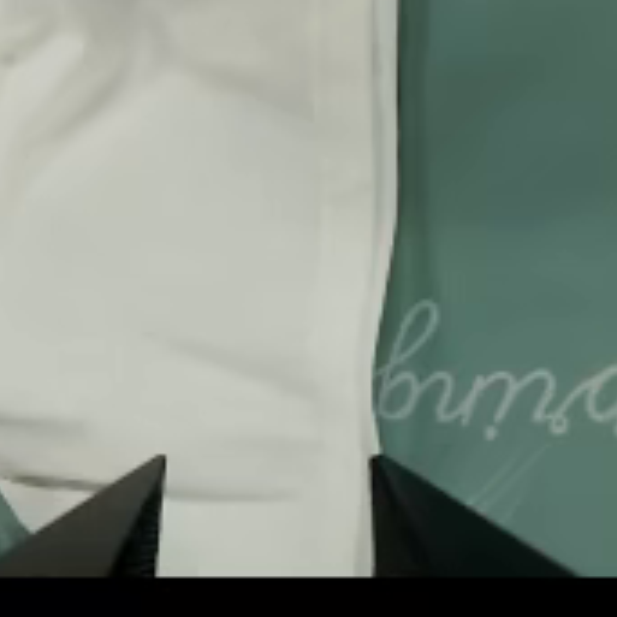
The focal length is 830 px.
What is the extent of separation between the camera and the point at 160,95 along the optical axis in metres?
0.277

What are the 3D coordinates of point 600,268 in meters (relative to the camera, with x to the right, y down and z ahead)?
(0.073, -0.010, 0.212)

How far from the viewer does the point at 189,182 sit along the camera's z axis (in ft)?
0.922

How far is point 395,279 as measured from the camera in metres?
0.247

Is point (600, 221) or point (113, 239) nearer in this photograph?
point (600, 221)

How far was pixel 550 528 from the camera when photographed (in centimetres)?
24.1

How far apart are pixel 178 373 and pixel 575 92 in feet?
0.572

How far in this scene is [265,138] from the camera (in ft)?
0.847

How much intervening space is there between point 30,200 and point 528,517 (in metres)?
0.225

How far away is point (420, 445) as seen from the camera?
259mm

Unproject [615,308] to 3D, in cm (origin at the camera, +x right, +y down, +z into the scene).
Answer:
(7.7, 0.0, 21.2)

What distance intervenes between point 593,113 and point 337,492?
0.149m

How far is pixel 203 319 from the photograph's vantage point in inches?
11.65

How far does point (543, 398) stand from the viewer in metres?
0.231

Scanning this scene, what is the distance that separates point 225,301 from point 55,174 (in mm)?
92

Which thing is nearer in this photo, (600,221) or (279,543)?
(600,221)

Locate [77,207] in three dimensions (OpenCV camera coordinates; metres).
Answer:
(-0.090, -0.040, 0.319)

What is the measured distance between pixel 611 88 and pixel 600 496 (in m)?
0.107

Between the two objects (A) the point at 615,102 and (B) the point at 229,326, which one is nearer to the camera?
(A) the point at 615,102

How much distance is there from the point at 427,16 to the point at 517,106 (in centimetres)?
3.4

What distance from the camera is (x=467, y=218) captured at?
22.9cm
